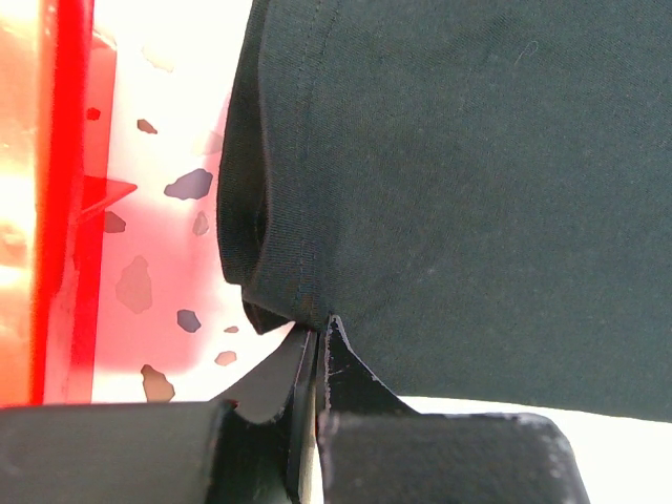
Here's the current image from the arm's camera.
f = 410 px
Q: Please estimate how far the shirt seen at column 473, row 189 lies from the spot at column 554, row 355.
A: approx. 8.6 centimeters
Q: Looking at this photo, is the shirt seen at column 473, row 189 farther from the camera than the spot at column 633, row 440? Write 1 for yes and 0 for no.
A: 0
Q: How far from the camera would you say the spot at column 123, row 335 is?
A: approx. 14.6 centimeters
